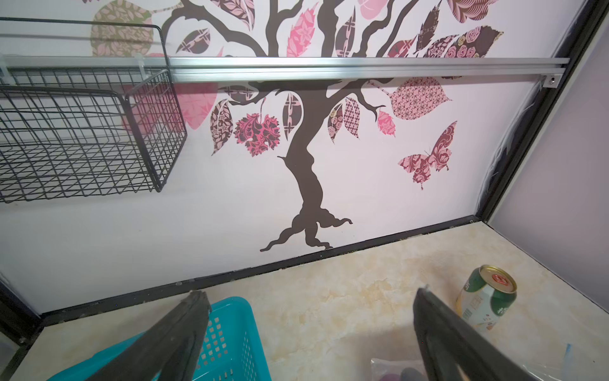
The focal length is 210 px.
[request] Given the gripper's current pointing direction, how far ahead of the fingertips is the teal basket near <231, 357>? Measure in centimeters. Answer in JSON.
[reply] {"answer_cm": 13.7}
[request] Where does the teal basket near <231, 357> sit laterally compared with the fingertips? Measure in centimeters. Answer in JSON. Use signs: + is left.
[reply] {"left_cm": 12.7}
